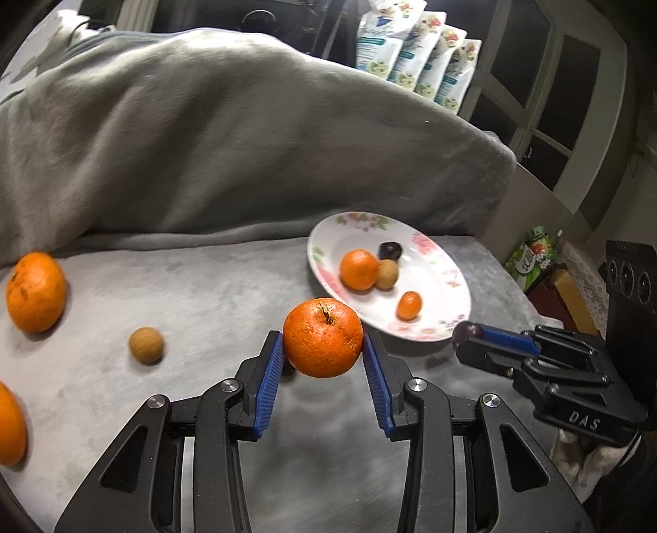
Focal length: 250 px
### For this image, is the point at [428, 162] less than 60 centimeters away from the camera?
yes

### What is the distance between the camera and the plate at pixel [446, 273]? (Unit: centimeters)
27.1 centimeters

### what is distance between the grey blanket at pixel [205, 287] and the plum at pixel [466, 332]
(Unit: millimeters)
202 millimeters

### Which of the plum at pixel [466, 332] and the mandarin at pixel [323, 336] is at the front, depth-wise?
the mandarin

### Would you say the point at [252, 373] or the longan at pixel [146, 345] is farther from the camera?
the longan at pixel [146, 345]

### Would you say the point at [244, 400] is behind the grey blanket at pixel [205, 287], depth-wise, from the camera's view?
no

